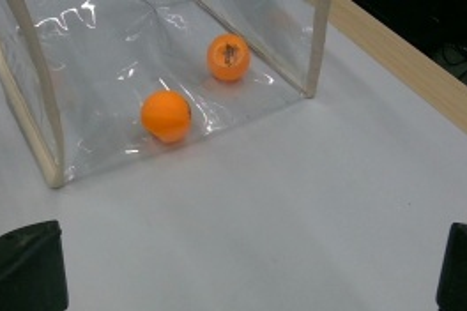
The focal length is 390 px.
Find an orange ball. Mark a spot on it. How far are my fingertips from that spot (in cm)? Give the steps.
Where the fingertips would meet: pixel (248, 240), depth ≈ 11.2 cm
Orange ball: pixel (165, 110), depth ≈ 29.2 cm
Ahead = object depth - fingertip depth = 29.2 - 11.2 = 18.0 cm
Right of the fingertips ≈ -4.9 cm
Down from the fingertips ≈ -8.6 cm
Straight-line distance = sqrt(ahead^2 + right^2 + down^2) = sqrt(18.0^2 + (-4.9)^2 + (-8.6)^2) = 20.5 cm
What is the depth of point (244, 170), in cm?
30.5
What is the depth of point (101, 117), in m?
0.323
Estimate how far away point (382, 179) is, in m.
0.311
